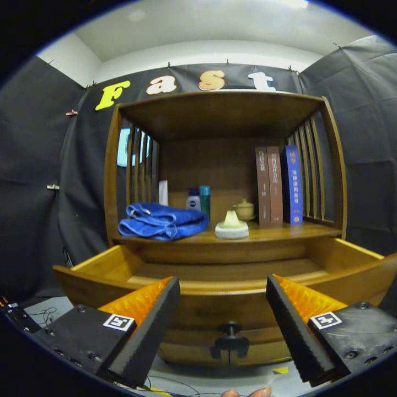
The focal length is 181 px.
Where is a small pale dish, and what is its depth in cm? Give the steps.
Position in the image: (231, 227)
Edge pixels: (216, 224), (247, 224)
Size in the image = 247 - 216 = 31 px
True size: about 6.5 cm
Distance from the camera = focal length * true size / size in the image = 181 * 6.5 / 31 = 38.0 cm
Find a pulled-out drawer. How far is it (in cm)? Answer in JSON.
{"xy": [228, 278], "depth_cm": 37.6}
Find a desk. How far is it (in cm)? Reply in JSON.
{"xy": [276, 233], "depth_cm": 39.2}
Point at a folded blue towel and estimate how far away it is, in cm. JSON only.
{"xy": [162, 221], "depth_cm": 38.7}
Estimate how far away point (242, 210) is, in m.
0.604
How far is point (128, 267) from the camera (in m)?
0.364
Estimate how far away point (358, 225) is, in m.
0.766
